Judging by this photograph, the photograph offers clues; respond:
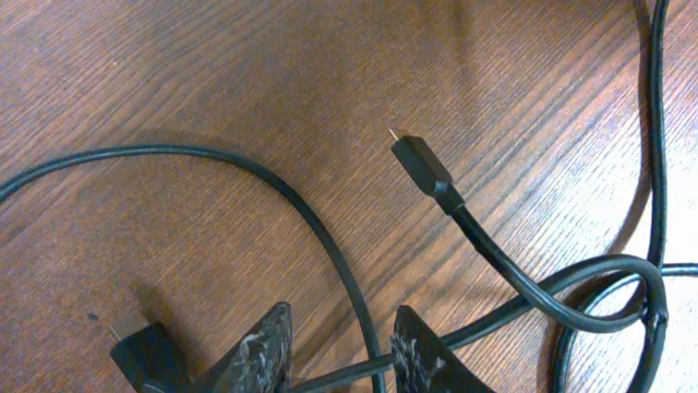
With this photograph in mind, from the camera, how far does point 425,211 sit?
0.178 m

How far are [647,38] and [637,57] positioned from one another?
1.5 centimetres

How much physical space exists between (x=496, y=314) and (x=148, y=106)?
20.8 centimetres

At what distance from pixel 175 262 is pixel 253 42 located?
12.8cm

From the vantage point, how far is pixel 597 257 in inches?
6.64

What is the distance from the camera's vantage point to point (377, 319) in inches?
6.49

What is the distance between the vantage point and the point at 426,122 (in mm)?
190

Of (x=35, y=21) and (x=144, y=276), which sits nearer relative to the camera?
(x=144, y=276)

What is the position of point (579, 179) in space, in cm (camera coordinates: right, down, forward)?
(11.9, -0.9, 18.3)

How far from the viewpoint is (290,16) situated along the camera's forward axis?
0.207m

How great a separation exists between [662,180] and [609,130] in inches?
1.40

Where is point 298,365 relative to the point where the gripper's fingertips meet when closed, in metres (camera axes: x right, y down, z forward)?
(-0.023, 0.042, 0.065)

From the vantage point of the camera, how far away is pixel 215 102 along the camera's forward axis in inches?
7.60

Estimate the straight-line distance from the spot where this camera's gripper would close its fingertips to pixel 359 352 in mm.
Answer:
76

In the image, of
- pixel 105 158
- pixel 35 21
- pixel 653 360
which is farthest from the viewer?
pixel 35 21

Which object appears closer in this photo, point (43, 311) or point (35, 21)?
point (43, 311)

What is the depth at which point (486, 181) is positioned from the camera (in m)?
0.182

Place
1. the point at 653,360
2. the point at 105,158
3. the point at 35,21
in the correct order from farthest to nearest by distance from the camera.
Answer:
the point at 35,21 → the point at 105,158 → the point at 653,360

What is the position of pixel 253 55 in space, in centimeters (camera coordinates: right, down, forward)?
(-5.5, -8.1, 20.1)

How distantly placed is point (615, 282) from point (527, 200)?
5.5 cm

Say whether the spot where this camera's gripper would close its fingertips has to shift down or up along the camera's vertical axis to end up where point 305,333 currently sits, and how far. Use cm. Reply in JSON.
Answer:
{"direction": "down", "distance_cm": 2.9}

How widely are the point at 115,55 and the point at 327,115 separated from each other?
12.8cm

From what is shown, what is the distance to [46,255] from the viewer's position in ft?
0.563

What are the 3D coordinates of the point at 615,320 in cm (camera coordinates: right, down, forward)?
(12.1, 5.6, 16.0)

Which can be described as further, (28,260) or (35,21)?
(35,21)

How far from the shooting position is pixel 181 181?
7.14 inches

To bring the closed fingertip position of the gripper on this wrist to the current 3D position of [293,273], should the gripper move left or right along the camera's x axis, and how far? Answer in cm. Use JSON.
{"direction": "left", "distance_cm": 2.6}
